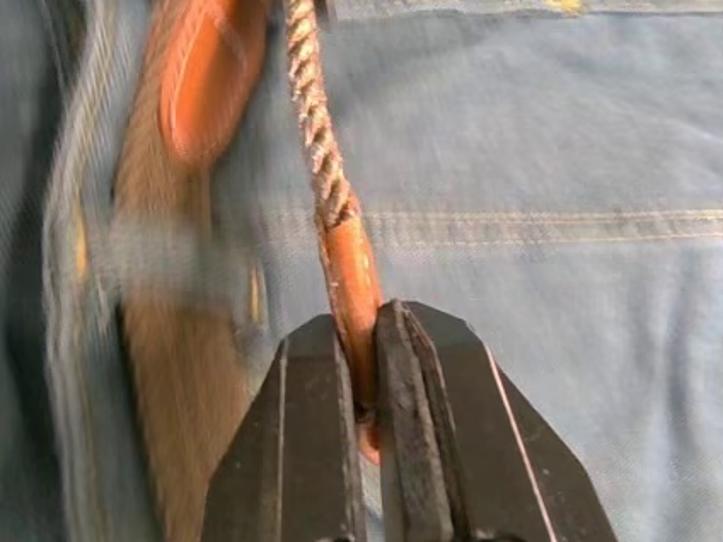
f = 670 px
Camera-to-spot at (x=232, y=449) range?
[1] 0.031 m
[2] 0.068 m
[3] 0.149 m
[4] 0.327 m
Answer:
[2]
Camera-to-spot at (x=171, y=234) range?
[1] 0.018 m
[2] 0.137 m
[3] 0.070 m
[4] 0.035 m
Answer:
[2]
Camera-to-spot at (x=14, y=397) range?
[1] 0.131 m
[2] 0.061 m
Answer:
[1]
